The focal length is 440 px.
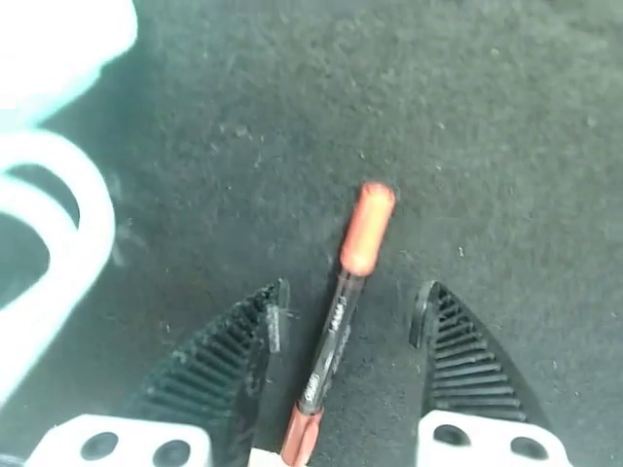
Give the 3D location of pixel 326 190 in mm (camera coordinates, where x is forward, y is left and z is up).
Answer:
(131, -6, 11)

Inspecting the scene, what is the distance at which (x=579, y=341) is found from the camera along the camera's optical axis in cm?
15.4

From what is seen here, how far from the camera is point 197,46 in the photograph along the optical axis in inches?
4.48

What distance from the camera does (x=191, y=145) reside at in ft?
0.422

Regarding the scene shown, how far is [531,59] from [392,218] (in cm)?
5.5

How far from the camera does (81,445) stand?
0.071 metres

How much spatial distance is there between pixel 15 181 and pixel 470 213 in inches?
5.55

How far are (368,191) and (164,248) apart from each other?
0.071 meters

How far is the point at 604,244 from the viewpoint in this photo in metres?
0.134

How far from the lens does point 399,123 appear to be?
0.389 ft

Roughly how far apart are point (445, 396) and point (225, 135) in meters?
0.087

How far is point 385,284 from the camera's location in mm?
149

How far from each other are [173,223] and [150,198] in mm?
11

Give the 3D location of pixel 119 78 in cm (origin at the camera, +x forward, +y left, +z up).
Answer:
(12.0, 5.1, 4.0)

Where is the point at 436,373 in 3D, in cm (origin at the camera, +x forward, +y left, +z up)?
(9.4, -2.7, -3.1)

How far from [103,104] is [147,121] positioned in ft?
0.041

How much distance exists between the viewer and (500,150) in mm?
121

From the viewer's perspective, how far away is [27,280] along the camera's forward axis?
0.160 m
